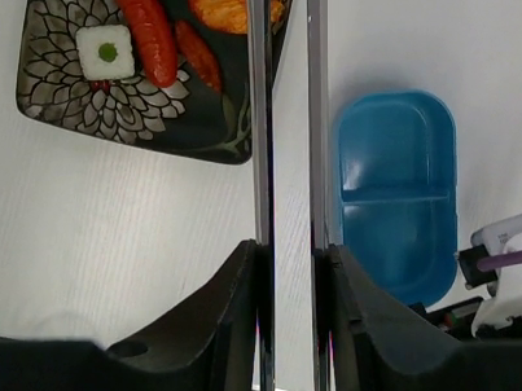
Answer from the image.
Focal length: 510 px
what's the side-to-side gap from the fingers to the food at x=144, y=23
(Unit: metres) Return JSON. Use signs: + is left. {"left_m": 0.12}
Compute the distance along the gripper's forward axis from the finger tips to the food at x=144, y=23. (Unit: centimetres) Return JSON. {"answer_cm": 26}
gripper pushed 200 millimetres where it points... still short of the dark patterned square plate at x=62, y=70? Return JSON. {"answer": true}
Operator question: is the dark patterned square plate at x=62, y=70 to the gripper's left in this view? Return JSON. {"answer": true}
